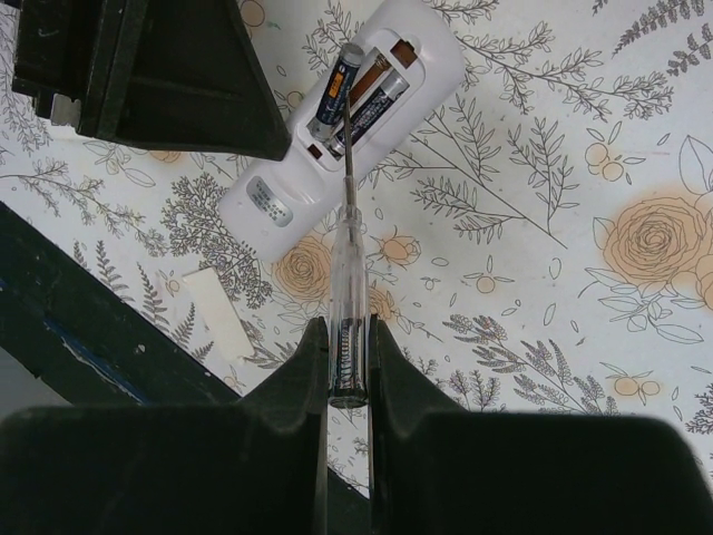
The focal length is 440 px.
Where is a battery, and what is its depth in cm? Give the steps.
Pixel: (330, 110)
Opposite edges: (317, 139), (357, 46)
Apparent size = sqrt((357 - 317)^2 + (139 - 46)^2) = 101 px
Real size ≈ 4.2 cm
Depth = focal length * real size / apparent size = 440 * 4.2 / 101 = 18.3 cm
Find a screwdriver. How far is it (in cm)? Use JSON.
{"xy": [350, 279], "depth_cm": 14.6}
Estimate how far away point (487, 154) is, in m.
0.200
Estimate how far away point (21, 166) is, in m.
0.272
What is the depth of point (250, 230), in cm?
22.2
